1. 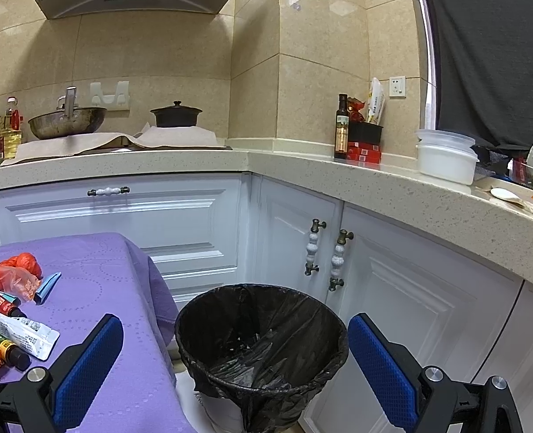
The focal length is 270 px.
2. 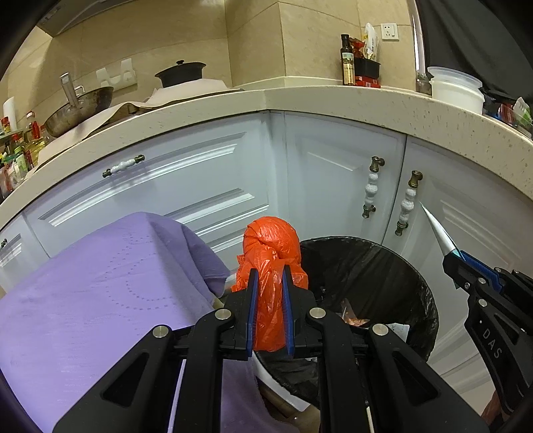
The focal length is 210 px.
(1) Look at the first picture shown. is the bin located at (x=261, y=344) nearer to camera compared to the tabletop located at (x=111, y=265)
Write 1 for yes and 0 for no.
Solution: 0
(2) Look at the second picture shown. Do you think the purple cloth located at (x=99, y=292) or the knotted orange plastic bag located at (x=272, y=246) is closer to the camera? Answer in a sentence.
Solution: The purple cloth located at (x=99, y=292) and the knotted orange plastic bag located at (x=272, y=246) differ in depth, and the closer of them is the knotted orange plastic bag.
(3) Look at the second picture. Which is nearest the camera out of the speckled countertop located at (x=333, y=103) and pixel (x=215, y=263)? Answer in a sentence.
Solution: Comparing how far the speckled countertop located at (x=333, y=103) and pixel (x=215, y=263) are from the camera, the nearer is the speckled countertop located at (x=333, y=103).
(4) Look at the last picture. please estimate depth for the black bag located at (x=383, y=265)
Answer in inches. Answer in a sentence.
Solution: Seen from the camera, the black bag located at (x=383, y=265) lies at a depth of 12.1 in.
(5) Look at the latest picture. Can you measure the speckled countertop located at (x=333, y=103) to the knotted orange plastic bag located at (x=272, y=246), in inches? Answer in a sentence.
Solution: The distance separating the speckled countertop located at (x=333, y=103) and the knotted orange plastic bag located at (x=272, y=246) is roughly 12.4 in.
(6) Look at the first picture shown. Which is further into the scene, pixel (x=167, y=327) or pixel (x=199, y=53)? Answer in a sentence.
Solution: Between pixel (x=167, y=327) and pixel (x=199, y=53), the greater distance from the camera belongs to pixel (x=199, y=53).
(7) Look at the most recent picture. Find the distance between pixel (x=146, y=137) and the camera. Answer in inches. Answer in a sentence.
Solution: The distance between the lens and pixel (x=146, y=137) is 15.0 in.
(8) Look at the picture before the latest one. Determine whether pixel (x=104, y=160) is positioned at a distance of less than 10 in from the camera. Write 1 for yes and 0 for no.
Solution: 0
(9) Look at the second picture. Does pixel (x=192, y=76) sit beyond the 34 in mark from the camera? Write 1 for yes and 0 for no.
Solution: 0
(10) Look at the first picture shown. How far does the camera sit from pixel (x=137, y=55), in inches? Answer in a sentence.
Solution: The photo places pixel (x=137, y=55) at a depth of 40.2 in.
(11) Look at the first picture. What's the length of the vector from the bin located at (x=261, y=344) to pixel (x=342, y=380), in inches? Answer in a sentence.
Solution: Pixel (x=342, y=380) lies at a distance from the bin located at (x=261, y=344) of about 7.7 in.
